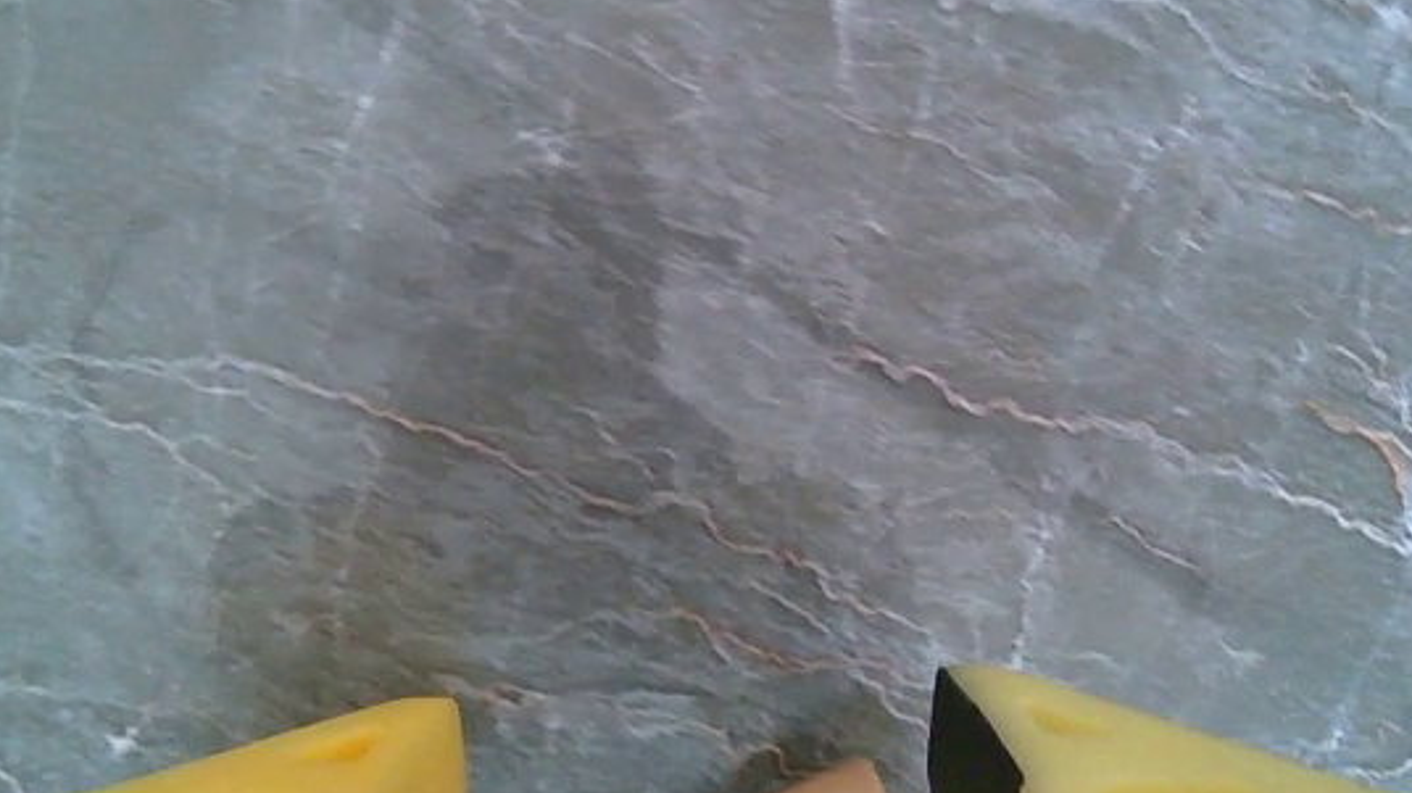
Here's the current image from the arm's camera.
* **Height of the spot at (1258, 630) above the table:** 0 mm
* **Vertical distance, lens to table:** 100 mm
